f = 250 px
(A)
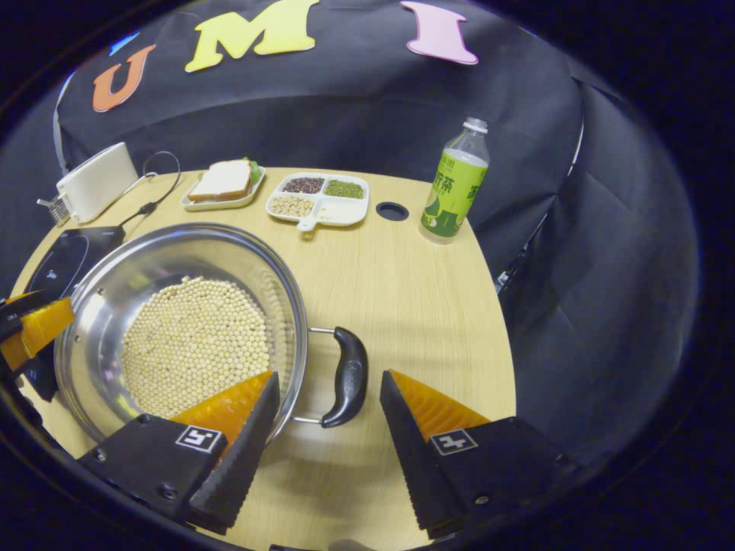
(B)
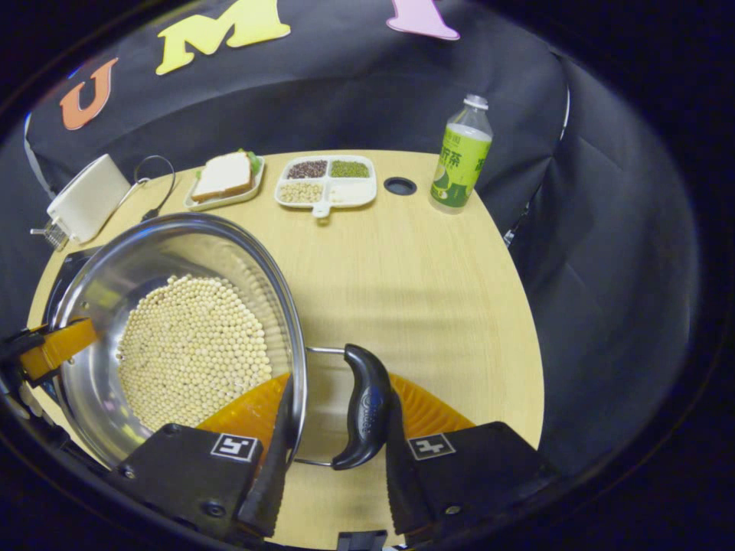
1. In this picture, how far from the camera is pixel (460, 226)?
Around 0.346 m.
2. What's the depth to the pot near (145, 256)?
It's about 0.171 m away.
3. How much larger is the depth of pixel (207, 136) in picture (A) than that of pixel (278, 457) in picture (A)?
Just about 0.319 m.
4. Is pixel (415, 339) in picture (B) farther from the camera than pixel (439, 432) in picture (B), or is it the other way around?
Pixel (415, 339) in picture (B) is further.
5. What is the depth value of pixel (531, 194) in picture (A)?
Roughly 0.598 m from the viewpoint.
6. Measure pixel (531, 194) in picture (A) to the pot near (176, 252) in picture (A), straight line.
Roughly 0.860 m in a straight line.
